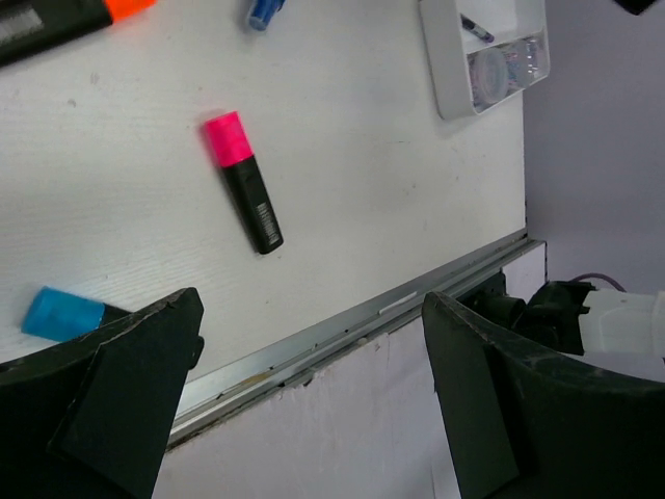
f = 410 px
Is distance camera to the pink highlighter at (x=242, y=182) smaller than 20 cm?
no
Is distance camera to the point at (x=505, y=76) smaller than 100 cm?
yes
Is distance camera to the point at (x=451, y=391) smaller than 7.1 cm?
no
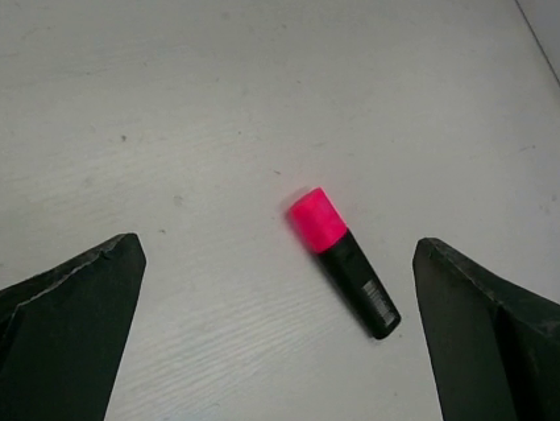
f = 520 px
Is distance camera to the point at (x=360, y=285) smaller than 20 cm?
no
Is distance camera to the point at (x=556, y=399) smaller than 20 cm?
yes
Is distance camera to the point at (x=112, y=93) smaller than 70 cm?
yes
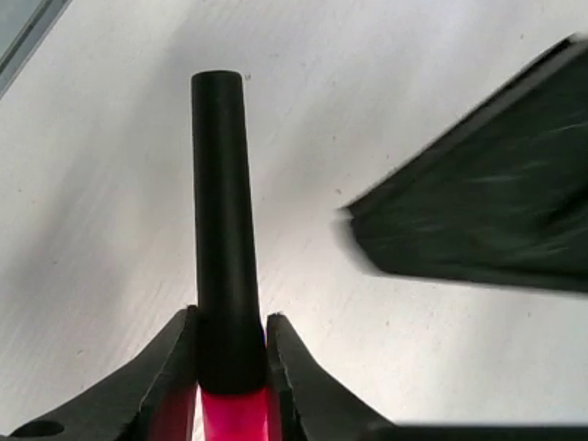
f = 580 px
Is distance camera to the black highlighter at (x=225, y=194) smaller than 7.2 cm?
no
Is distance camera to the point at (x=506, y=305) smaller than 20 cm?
no
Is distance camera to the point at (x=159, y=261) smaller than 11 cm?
no
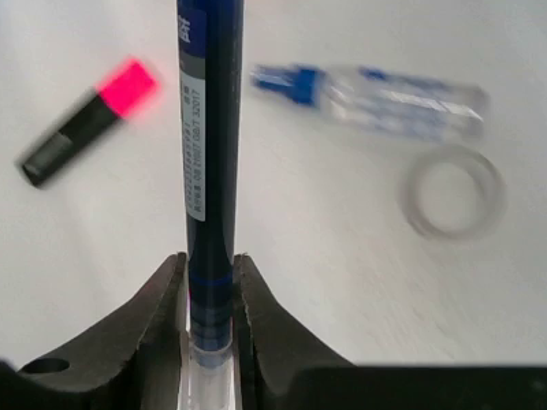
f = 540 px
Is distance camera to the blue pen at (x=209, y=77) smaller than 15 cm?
yes
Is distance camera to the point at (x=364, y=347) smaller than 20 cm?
no
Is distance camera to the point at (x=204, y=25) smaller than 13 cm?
yes
